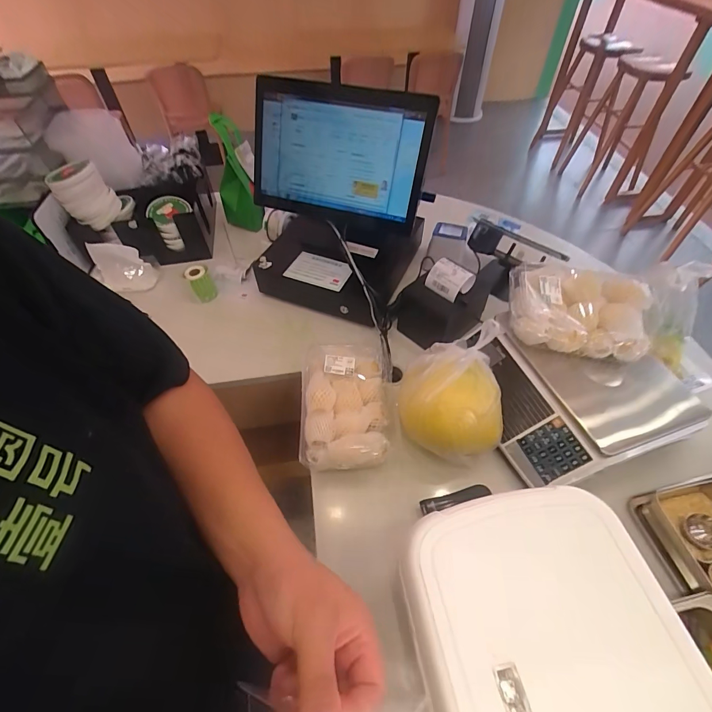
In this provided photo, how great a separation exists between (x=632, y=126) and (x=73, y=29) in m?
2.11

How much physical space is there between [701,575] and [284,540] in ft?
2.03

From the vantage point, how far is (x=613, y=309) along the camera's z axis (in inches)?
26.04

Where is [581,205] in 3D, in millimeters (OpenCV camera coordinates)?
(1276, -853, 2116)

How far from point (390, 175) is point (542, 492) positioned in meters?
0.56

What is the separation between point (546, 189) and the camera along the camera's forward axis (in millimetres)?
2240

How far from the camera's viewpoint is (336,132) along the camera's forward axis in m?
0.62

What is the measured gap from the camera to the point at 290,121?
2.022ft

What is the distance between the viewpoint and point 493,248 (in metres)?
0.90

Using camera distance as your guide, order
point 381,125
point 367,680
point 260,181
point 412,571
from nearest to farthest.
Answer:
point 367,680, point 412,571, point 381,125, point 260,181

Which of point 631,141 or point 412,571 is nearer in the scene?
point 412,571

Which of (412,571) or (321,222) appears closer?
(412,571)

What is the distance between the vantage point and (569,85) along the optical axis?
1833 mm

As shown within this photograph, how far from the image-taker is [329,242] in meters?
0.82

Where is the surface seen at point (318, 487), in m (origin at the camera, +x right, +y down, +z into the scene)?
(-0.068, 0.239, 0.679)

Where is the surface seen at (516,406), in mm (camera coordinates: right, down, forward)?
(294, 93, 686)

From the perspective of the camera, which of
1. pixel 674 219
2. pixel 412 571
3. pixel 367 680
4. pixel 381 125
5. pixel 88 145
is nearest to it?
pixel 367 680

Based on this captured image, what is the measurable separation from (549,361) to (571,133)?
1.78 m

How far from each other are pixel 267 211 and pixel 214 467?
0.73m

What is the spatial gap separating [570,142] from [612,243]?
22.37 inches

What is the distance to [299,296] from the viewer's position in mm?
877

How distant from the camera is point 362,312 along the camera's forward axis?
837 mm

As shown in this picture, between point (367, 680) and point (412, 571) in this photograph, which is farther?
point (412, 571)
